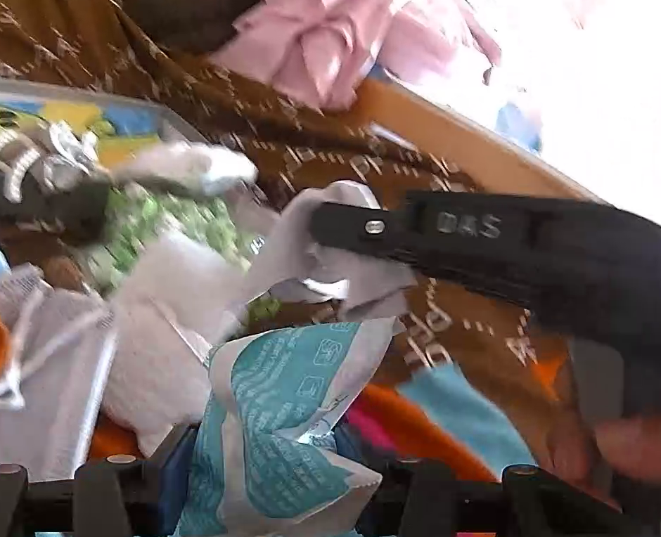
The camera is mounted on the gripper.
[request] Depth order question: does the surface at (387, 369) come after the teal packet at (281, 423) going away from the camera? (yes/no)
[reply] yes
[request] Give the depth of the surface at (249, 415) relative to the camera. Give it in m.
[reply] Measured from the camera, the surface at (249, 415) is 0.115 m away.
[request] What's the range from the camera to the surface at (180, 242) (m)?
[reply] Measured from the camera, the surface at (180, 242) is 0.262 m away.
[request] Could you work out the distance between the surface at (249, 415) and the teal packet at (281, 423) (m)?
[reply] Taking depth into account, the surface at (249, 415) and the teal packet at (281, 423) are 0.008 m apart.
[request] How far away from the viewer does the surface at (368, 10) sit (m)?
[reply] The distance between the lens and the surface at (368, 10) is 0.673 m.
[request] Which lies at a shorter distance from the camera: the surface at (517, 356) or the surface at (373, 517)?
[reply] Looking at the surface at (517, 356) and the surface at (373, 517), what sits nearer the lens is the surface at (373, 517).
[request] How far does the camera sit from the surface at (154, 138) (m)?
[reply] The distance between the camera and the surface at (154, 138) comes out to 0.564 m.
